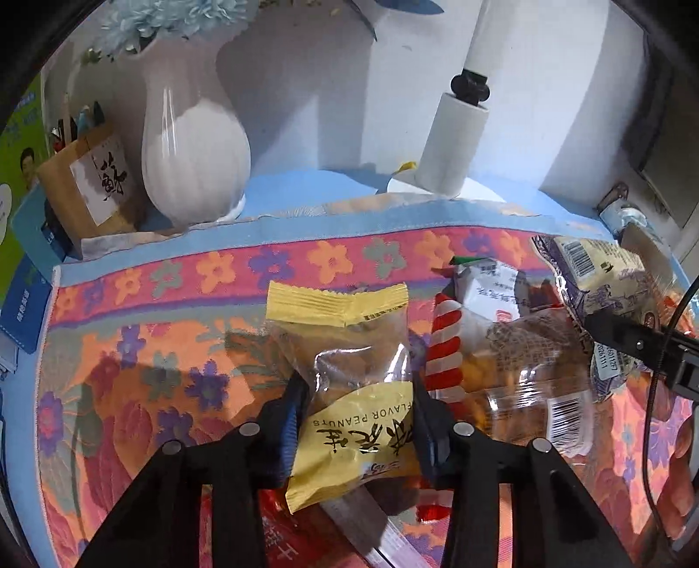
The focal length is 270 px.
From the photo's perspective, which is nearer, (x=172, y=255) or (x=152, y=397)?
(x=152, y=397)

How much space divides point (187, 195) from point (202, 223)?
0.03 metres

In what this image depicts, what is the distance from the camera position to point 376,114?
22.6cm

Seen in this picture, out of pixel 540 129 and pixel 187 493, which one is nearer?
pixel 187 493

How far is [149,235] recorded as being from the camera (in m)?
0.17

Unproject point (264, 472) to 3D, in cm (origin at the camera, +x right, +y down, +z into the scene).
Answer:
(-2.5, 4.7, 6.4)

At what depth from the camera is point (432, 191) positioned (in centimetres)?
23.7

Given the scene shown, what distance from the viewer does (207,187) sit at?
0.16 metres

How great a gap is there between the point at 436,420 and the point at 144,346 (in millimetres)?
159

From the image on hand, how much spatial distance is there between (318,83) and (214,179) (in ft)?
0.45

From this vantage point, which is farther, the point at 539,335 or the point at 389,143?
the point at 389,143

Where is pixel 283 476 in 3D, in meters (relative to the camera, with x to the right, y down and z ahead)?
(-0.020, 0.050, 0.067)

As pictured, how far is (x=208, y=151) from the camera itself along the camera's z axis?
143mm

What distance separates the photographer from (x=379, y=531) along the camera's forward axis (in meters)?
0.09

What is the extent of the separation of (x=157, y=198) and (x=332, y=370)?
183mm

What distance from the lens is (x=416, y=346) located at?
0.15 meters

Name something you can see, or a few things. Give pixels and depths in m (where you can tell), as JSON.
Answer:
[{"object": "red-striped candy stick", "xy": [445, 344]}, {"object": "floral cloth", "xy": [174, 349], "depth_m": 0.129}, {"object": "red packet", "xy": [297, 537], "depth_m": 0.083}, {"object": "yellow peanut pack", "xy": [349, 393], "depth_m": 0.093}]

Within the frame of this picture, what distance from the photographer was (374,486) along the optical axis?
0.354 feet
